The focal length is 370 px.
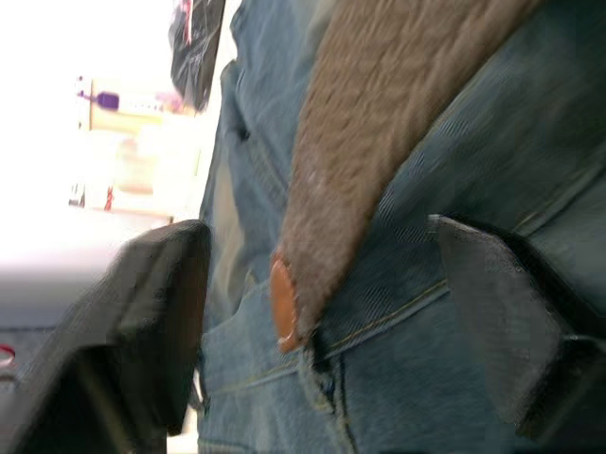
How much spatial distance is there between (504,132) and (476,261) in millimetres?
35

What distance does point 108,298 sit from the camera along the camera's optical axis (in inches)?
2.40

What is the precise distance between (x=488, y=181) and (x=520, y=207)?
10mm

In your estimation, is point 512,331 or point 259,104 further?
point 259,104

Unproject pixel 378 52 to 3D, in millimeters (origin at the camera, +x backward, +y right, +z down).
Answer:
(-78, 16, -36)

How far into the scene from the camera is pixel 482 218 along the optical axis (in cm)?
9.8

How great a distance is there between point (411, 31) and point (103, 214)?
2.799 feet

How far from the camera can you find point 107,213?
79.4cm

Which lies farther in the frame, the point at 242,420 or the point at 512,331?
the point at 242,420

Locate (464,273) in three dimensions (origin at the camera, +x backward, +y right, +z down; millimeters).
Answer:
(-86, 38, 12)

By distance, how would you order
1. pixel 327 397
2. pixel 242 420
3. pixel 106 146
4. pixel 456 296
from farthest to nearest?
pixel 106 146
pixel 242 420
pixel 327 397
pixel 456 296

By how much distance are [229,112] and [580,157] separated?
1.135 feet

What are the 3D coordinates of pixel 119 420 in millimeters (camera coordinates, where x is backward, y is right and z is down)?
(-58, -29, 31)

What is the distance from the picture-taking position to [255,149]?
0.979 feet

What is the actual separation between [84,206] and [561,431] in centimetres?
88.7

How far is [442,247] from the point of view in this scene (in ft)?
0.32

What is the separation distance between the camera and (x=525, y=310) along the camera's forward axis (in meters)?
0.07

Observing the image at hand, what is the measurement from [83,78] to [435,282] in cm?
75.4

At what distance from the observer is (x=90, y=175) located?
761 millimetres

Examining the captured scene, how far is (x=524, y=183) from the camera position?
8.9 cm

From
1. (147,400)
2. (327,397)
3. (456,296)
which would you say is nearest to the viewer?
(147,400)

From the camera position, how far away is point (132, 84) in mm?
681

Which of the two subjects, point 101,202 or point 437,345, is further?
point 101,202
